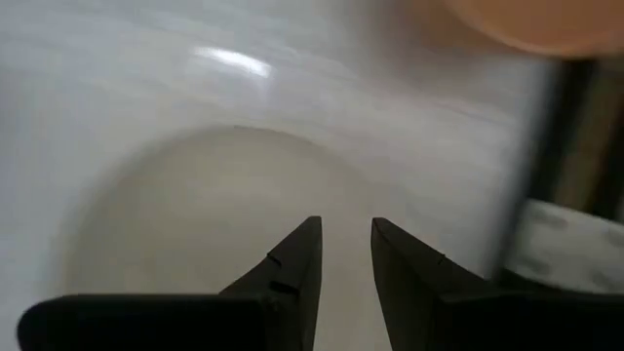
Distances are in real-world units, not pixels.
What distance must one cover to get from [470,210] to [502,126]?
2.48 inches

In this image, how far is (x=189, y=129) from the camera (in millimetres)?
205

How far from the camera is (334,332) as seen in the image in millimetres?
220

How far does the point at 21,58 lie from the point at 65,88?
3.1 centimetres

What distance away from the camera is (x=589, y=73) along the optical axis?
21.2 cm

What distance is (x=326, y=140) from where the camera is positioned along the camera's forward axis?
21.2cm

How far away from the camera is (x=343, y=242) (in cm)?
21.5

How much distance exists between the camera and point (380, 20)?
0.689 feet

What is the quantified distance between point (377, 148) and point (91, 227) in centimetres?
19.7

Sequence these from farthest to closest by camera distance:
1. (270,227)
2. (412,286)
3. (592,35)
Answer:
(270,227) → (592,35) → (412,286)

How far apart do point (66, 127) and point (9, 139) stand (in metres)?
0.036

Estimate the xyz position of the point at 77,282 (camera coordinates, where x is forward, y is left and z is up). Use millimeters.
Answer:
(204, 157, -70)

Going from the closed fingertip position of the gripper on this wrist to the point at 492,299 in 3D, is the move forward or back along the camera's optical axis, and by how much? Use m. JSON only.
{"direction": "back", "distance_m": 0.062}

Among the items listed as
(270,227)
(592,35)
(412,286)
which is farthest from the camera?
(270,227)

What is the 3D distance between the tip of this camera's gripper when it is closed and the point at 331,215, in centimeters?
10.5

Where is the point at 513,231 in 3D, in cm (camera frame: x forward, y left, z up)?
(21.8, -13.9, -3.9)

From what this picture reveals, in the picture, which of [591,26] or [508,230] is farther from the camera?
[508,230]

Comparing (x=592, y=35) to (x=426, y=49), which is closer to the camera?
(x=592, y=35)

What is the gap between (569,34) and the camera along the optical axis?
0.158 meters

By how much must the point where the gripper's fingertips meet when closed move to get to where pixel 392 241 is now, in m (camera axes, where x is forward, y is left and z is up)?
(-0.027, -0.010, 0.001)

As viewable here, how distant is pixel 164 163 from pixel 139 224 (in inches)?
1.73

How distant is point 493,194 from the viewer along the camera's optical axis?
222 millimetres

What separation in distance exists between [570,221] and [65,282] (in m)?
0.335

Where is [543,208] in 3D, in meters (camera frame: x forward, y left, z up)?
(0.205, -0.151, -0.021)

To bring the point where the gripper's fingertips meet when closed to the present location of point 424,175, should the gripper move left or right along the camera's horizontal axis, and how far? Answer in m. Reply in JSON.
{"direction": "right", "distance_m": 0.065}

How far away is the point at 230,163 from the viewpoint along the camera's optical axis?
0.208 metres
